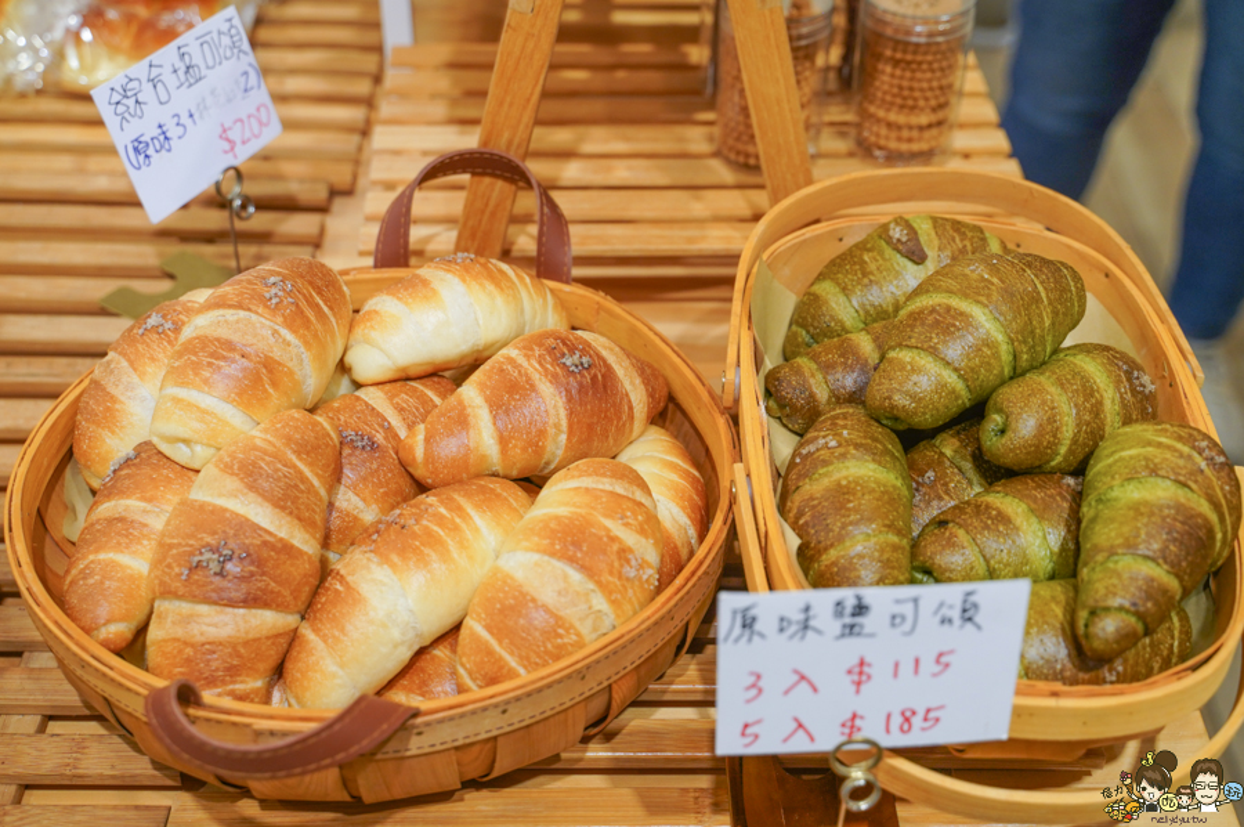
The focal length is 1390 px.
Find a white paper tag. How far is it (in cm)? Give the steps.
Position in the image: (867, 665)
Edges: (718, 682), (1019, 652)
Span in the image = sqrt((1019 - 718)^2 + (682 - 652)^2) = 302 px
True span ≈ 9.5 cm
Depth = focal length * true span / span in the image = 1390 * 9.5 / 302 = 43.7 cm
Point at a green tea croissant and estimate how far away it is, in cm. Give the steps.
Position in the image: (973, 333)
Edges: (868, 408), (1073, 267)
Span in the image = sqrt((1073 - 868)^2 + (408 - 267)^2) = 249 px
True span ≈ 9.6 cm
Depth = focal length * true span / span in the image = 1390 * 9.6 / 249 = 53.6 cm
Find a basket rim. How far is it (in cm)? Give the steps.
Position in the image: (441, 705)
Edges: (38, 623), (729, 528)
Span in the image = sqrt((729 - 38)^2 + (623 - 528)^2) = 697 px
True span ≈ 24.7 cm
Depth = focal length * true span / span in the image = 1390 * 24.7 / 697 = 49.3 cm
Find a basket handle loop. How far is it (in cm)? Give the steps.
Position in the image: (275, 754)
Edges: (156, 737), (416, 712)
Span in the image = sqrt((416 - 156)^2 + (737 - 712)^2) = 261 px
True span ≈ 8.4 cm
Depth = focal length * true span / span in the image = 1390 * 8.4 / 261 = 44.7 cm
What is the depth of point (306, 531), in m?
0.506
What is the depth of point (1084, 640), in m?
0.465
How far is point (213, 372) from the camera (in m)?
0.532
